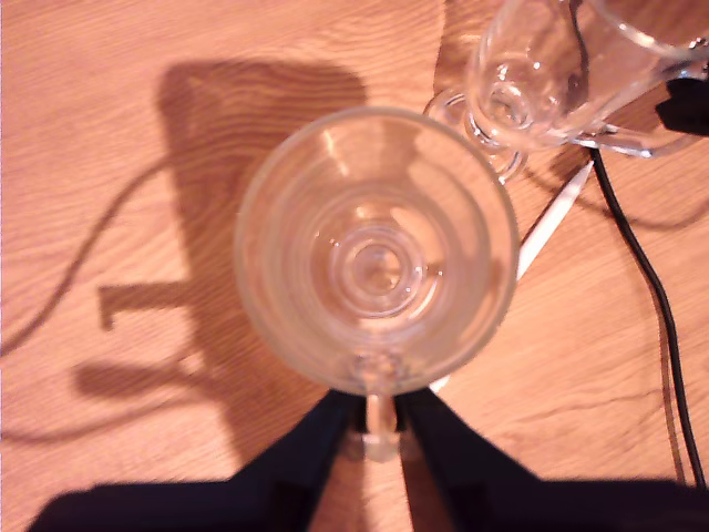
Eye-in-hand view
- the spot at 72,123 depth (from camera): 22.9 cm.
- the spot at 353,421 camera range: 10.7 cm.
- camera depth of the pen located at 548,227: 24.9 cm.
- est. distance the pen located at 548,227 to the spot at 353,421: 17.9 cm.
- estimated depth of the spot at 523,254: 24.9 cm.
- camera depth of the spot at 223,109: 23.7 cm.
